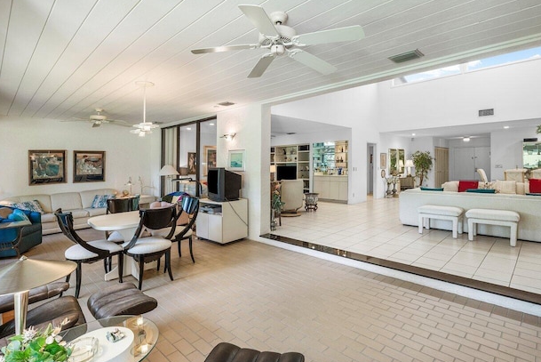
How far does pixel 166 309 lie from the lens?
285 cm

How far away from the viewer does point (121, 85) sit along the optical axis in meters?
4.10

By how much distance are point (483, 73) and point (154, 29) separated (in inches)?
378

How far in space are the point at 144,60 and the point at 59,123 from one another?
5392 millimetres

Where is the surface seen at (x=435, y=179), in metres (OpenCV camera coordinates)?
(7.23, -0.08, 12.08)

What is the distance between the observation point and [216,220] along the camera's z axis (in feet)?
16.7

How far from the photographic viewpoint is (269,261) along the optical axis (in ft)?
13.9

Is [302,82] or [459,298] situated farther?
[302,82]

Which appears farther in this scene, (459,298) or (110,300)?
(459,298)

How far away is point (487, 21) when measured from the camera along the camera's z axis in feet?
7.50

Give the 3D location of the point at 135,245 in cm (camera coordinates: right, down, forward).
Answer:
(-164, 78, 341)

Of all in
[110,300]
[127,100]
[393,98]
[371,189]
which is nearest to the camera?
[110,300]

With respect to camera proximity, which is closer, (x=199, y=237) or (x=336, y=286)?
(x=336, y=286)

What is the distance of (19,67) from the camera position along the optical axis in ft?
11.1

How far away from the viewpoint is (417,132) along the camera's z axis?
35.7ft

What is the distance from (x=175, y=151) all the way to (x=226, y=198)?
11.4 feet

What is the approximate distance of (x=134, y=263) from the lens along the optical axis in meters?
3.74

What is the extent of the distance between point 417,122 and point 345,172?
3071 millimetres

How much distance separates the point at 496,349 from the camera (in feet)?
7.07

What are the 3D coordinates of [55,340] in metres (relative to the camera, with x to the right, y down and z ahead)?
(-0.78, 0.58, 1.02)

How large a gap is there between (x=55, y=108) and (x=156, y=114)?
1905mm

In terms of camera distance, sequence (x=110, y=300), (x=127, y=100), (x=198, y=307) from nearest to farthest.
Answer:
(x=110, y=300) < (x=198, y=307) < (x=127, y=100)

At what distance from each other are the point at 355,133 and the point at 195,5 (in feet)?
27.4
